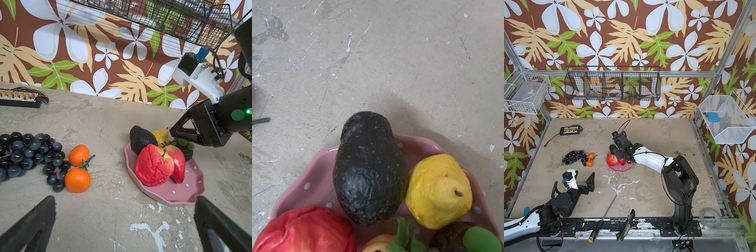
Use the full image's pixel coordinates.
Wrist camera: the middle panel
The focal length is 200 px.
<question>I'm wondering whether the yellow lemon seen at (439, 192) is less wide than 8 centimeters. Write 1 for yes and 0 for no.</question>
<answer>1</answer>
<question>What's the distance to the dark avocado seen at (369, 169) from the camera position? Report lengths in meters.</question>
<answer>Around 0.135 meters</answer>
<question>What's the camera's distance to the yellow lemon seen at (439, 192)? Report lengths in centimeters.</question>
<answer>Around 13.8 centimeters</answer>
